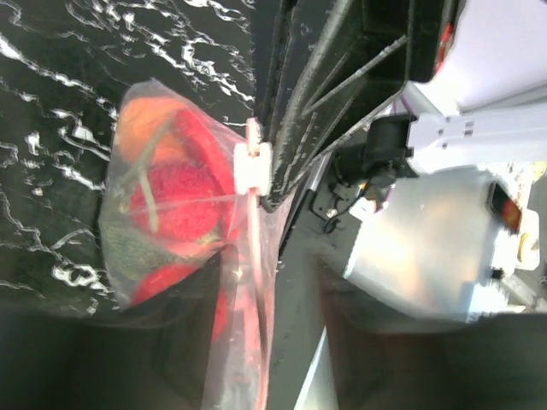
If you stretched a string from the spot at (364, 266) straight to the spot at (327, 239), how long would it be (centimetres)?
~9.0 cm
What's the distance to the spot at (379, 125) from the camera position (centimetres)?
~44.3 cm
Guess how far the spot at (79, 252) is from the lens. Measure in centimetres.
~36.8 cm
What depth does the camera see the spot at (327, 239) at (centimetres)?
~53.0 cm
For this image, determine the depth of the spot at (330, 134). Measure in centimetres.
~13.9 cm
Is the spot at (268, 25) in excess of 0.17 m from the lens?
no
